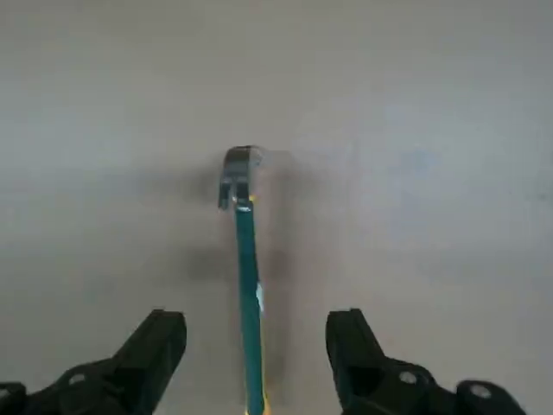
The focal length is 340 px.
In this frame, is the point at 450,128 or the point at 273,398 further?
the point at 273,398

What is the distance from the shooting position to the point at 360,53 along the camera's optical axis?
1.051ft

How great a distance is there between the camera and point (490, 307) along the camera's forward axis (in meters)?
0.343

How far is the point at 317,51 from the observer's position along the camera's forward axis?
0.322 metres

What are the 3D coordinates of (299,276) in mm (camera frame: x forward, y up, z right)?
(350, -68, 21)

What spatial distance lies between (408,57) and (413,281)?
222 millimetres

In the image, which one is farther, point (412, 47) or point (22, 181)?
point (22, 181)

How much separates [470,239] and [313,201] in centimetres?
16.4

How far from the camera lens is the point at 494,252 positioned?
1.103 feet

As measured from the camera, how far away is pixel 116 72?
0.336 metres

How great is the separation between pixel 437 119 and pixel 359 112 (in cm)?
7.6

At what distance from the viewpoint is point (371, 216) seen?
33.8 cm

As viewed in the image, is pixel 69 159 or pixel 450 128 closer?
pixel 450 128

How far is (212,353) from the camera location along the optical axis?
366 millimetres

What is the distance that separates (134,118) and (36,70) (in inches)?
4.42

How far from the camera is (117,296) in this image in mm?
364

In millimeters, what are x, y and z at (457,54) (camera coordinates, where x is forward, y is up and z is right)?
(316, 150, 170)

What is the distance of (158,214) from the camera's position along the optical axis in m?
0.351

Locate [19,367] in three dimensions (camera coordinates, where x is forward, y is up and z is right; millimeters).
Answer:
(382, -179, -299)

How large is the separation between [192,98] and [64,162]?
0.153 m

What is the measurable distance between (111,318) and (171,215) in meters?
0.137
